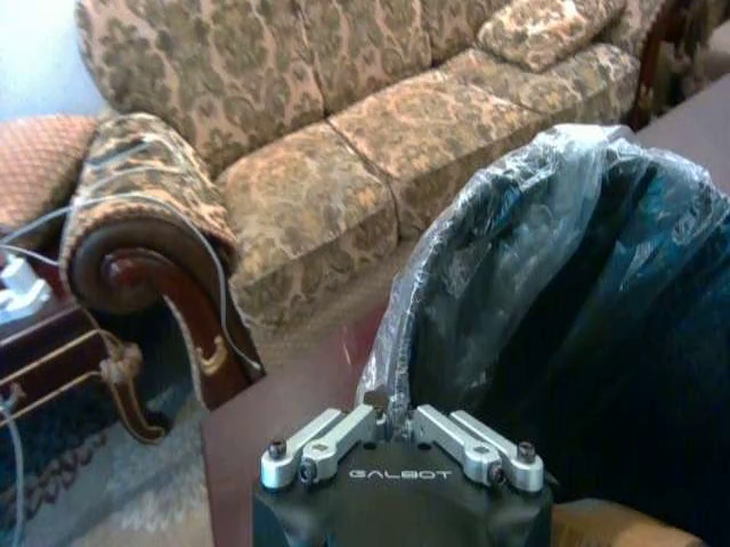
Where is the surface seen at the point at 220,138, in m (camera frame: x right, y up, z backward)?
(-0.570, 0.400, -1.423)

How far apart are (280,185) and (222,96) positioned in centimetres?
39.0

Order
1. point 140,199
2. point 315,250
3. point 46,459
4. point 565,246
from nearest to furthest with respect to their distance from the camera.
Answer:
point 565,246 < point 140,199 < point 315,250 < point 46,459

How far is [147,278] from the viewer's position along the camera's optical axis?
0.95 meters

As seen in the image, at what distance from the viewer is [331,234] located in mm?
1117

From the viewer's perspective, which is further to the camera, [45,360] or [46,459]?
[46,459]

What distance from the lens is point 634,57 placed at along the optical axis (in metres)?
1.43

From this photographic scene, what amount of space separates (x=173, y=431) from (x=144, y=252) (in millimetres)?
626

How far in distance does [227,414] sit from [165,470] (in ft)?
2.51

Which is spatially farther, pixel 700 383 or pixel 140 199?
pixel 140 199

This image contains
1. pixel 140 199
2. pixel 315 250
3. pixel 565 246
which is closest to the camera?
pixel 565 246

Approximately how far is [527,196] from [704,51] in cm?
194.0

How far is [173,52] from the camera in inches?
51.40

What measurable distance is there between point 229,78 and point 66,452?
1.21 m

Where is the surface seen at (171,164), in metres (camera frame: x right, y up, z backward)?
(-0.614, 0.263, -1.152)

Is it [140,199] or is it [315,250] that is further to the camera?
[315,250]

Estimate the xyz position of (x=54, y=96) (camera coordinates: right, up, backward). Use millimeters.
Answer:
(-1232, 531, -1447)

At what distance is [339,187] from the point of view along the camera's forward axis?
3.898ft

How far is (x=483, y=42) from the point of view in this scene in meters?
1.66

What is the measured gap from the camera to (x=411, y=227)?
122.8 cm

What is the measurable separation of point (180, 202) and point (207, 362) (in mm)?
367

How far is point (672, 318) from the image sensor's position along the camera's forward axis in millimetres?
266

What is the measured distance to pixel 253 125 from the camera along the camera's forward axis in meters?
1.46
